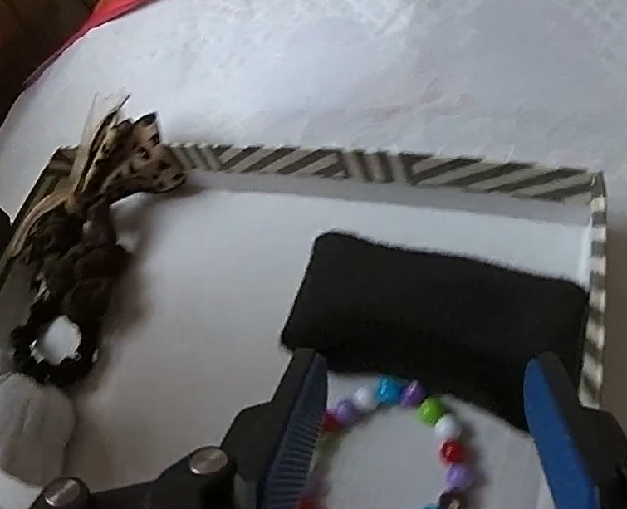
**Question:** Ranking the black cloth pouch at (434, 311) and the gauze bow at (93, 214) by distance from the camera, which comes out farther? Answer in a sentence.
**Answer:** Depth comparison of the black cloth pouch at (434, 311) and the gauze bow at (93, 214): the farther is the gauze bow.

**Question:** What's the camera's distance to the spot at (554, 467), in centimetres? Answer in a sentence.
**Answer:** The spot at (554, 467) lies at roughly 8.2 centimetres from the camera.

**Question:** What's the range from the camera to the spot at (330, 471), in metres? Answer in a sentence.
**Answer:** Along the camera's viewing axis, the spot at (330, 471) is 0.183 metres out.

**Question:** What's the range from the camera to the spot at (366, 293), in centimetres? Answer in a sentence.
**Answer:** The spot at (366, 293) lies at roughly 18.5 centimetres from the camera.

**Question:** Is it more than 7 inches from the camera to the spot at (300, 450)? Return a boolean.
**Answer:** false

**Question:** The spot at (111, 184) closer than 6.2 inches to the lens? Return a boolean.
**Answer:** false

